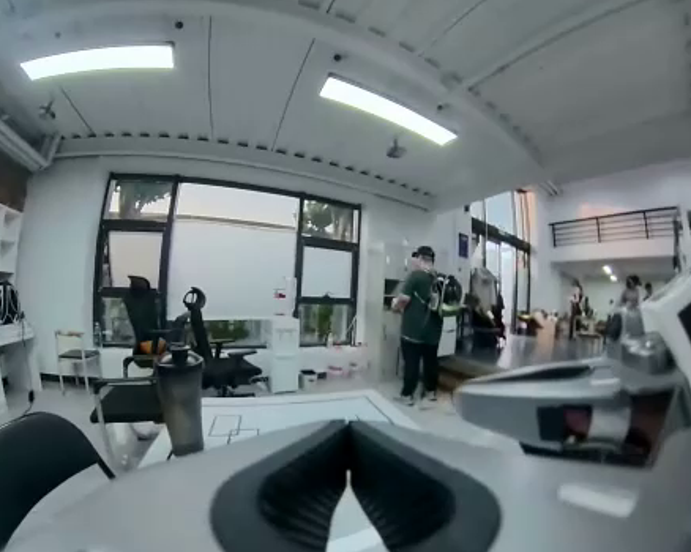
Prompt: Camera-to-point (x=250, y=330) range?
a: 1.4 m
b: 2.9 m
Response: b

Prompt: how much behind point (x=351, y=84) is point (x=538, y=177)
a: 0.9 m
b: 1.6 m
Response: a

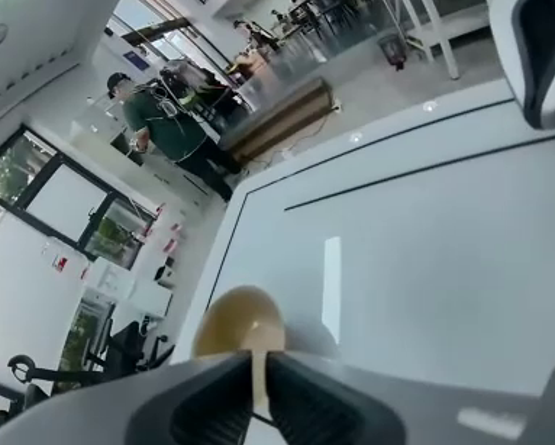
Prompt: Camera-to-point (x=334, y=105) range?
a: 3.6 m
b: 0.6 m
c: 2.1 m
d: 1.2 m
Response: c

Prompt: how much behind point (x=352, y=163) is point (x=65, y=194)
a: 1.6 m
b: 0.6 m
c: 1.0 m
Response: a

